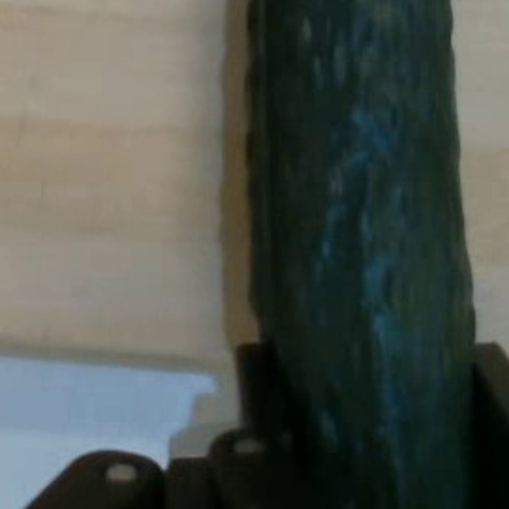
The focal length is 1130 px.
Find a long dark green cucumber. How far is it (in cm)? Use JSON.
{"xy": [359, 288], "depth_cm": 16.4}
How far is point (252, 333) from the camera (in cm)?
23.2
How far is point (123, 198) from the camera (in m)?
0.238
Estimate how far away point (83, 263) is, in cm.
23.7
